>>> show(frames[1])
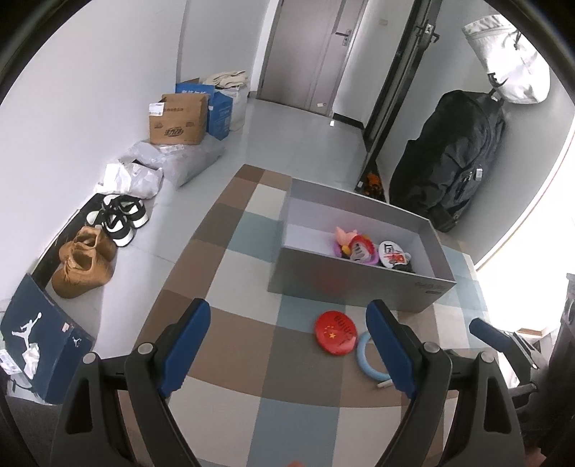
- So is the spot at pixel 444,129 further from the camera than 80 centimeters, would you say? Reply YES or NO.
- NO
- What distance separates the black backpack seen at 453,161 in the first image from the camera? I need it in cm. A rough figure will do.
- Along the camera's viewing axis, the black backpack seen at 453,161 in the first image is 37 centimeters out.
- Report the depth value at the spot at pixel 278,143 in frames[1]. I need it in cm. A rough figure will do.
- The spot at pixel 278,143 in frames[1] has a depth from the camera of 135 centimeters.
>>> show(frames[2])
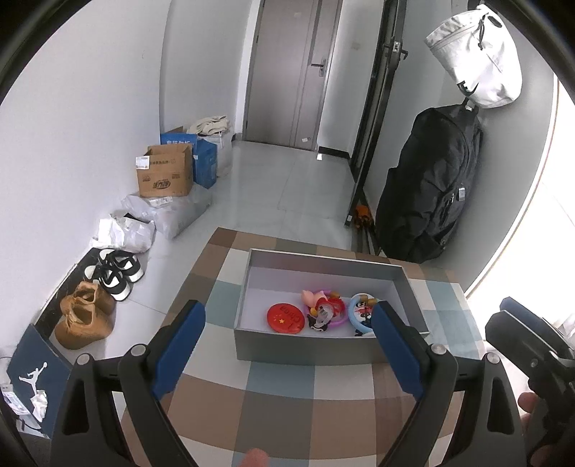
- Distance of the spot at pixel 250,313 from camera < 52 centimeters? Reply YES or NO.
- YES
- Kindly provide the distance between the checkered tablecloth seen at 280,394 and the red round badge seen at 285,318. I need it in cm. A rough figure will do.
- The distance of the checkered tablecloth seen at 280,394 from the red round badge seen at 285,318 is about 8 centimeters.
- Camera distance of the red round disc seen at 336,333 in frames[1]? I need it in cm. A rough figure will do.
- Along the camera's viewing axis, the red round disc seen at 336,333 in frames[1] is 18 centimeters out.
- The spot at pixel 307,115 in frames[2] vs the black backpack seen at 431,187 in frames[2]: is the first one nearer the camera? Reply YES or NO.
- NO
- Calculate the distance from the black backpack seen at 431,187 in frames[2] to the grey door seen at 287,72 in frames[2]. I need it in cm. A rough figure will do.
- From the black backpack seen at 431,187 in frames[2] to the grey door seen at 287,72 in frames[2] it is 216 centimeters.
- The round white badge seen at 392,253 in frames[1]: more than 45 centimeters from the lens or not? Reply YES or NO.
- NO
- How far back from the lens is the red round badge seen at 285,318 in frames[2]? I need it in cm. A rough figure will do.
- The photo places the red round badge seen at 285,318 in frames[2] at a depth of 23 centimeters.
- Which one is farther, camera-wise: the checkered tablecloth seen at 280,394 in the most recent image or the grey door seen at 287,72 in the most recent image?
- Of the checkered tablecloth seen at 280,394 in the most recent image and the grey door seen at 287,72 in the most recent image, the more remote from the camera is the grey door.
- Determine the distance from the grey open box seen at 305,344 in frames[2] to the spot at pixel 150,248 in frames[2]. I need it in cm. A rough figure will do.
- The grey open box seen at 305,344 in frames[2] and the spot at pixel 150,248 in frames[2] sit about 91 centimeters from each other.
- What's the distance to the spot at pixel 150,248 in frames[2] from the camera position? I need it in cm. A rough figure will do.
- The spot at pixel 150,248 in frames[2] lies at roughly 84 centimeters from the camera.
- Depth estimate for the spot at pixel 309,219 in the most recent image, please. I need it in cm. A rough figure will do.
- The distance between the lens and the spot at pixel 309,219 in the most recent image is 119 centimeters.
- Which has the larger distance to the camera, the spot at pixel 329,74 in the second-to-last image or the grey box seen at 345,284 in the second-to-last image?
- Between the spot at pixel 329,74 in the second-to-last image and the grey box seen at 345,284 in the second-to-last image, the more distant from the lens is the spot at pixel 329,74 in the second-to-last image.
